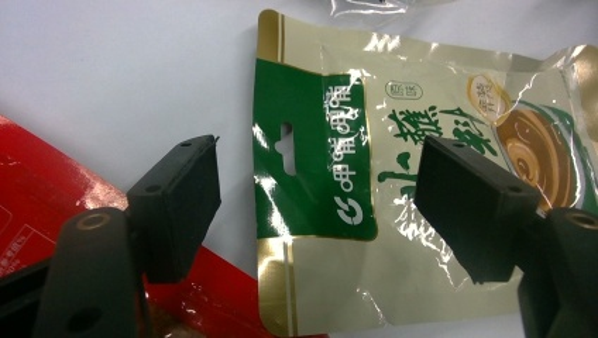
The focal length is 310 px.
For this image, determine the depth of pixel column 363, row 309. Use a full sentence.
The camera depth at pixel column 363, row 309 is 10.8 cm.
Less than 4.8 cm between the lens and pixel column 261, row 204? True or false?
False.
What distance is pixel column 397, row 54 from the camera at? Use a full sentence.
Pixel column 397, row 54 has a depth from the camera of 15.0 cm.
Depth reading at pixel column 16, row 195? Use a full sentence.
Measured from the camera, pixel column 16, row 195 is 9.3 cm away.
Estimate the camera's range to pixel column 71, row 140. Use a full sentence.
Along the camera's viewing axis, pixel column 71, row 140 is 11.0 cm out.
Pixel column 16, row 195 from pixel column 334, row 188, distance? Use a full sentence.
The estimated distance from pixel column 334, row 188 to pixel column 16, row 195 is 10.4 cm.
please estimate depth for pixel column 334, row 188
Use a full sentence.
From the lens, pixel column 334, row 188 is about 11.9 cm away.
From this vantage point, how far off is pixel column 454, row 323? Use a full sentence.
The picture puts pixel column 454, row 323 at a depth of 12.2 cm.
